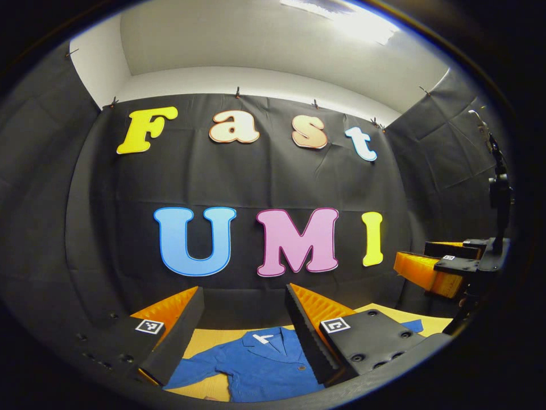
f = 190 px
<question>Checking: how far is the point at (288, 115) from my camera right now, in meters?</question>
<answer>0.838 m</answer>
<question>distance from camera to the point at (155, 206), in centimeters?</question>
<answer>62.8 cm</answer>
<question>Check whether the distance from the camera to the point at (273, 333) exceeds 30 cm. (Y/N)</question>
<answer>Y</answer>
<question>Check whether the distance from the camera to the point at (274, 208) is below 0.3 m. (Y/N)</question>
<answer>N</answer>
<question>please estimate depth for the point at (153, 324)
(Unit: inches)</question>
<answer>2.0 in</answer>
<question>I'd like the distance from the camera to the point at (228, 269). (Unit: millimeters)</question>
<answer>662 mm</answer>
